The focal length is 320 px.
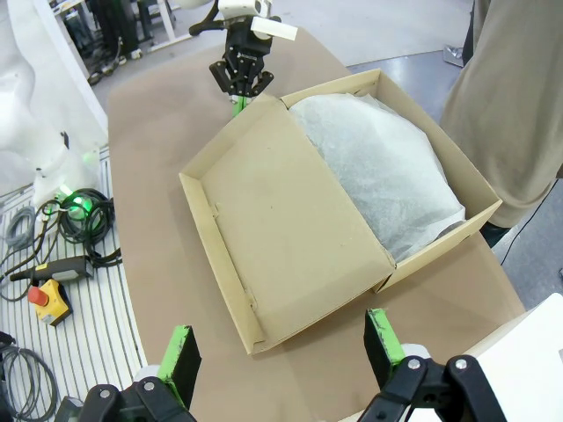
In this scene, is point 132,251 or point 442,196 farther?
point 132,251

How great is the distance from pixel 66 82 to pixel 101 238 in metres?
1.30

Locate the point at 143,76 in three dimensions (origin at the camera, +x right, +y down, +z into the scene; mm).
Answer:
(-390, -398, 779)

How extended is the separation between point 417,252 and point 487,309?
20.9cm

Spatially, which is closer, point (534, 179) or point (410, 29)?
point (534, 179)

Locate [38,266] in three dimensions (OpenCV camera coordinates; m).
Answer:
(-0.597, 0.120, 0.611)

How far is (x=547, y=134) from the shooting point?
37.4 centimetres

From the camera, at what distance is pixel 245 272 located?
0.49m

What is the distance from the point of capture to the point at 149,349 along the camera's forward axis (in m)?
0.43

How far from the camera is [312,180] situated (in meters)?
0.43

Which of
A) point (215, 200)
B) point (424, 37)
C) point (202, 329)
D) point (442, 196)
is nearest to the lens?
point (442, 196)

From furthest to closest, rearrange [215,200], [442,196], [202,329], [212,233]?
[215,200], [212,233], [202,329], [442,196]

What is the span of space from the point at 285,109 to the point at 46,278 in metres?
0.67

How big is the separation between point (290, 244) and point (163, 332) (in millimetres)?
242

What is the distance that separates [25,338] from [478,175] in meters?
1.03

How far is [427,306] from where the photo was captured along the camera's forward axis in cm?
43.9

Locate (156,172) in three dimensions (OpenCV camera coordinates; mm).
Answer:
(-253, -91, 602)

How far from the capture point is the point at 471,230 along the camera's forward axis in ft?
1.38

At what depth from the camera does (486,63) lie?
1.421ft

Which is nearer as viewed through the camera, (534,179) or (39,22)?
(534,179)

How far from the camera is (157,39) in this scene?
8.674 ft

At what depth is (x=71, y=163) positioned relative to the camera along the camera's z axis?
0.68m

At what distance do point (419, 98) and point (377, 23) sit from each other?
3.680 ft
